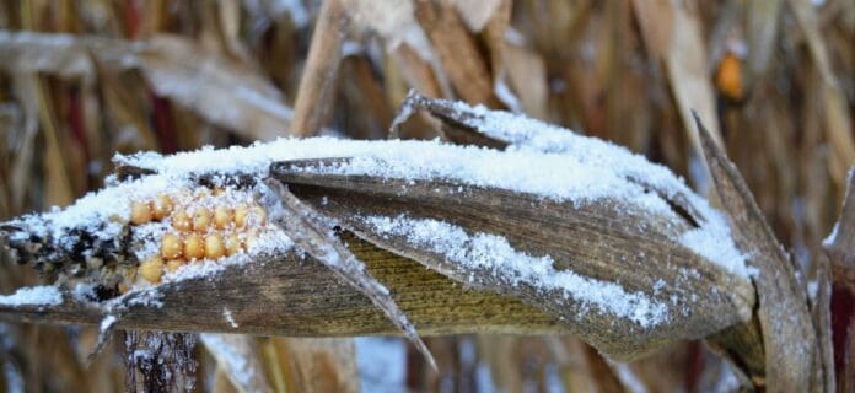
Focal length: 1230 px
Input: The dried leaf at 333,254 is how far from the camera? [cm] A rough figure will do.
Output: Approximately 40 cm.
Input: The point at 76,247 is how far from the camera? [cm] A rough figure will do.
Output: Approximately 39 cm.
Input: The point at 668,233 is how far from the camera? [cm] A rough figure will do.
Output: Approximately 48 cm.
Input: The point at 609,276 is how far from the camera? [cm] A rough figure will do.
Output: Approximately 46 cm.
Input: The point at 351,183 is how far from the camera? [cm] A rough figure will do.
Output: Approximately 42 cm.
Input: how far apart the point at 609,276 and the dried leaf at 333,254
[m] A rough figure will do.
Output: About 0.12 m, straight-line.
